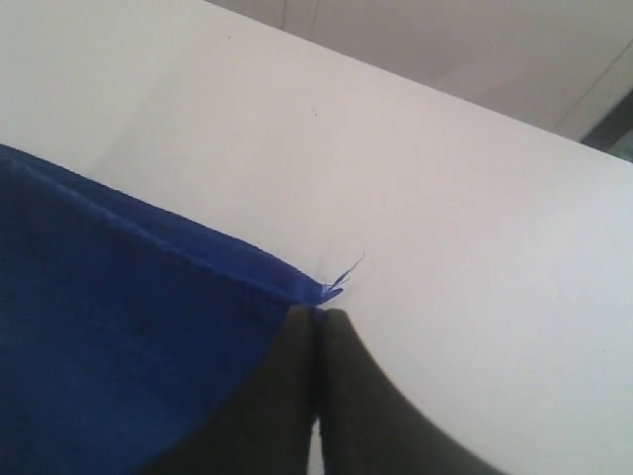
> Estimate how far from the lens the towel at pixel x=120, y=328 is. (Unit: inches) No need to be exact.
12
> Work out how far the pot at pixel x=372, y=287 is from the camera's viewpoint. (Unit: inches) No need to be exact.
no pot visible
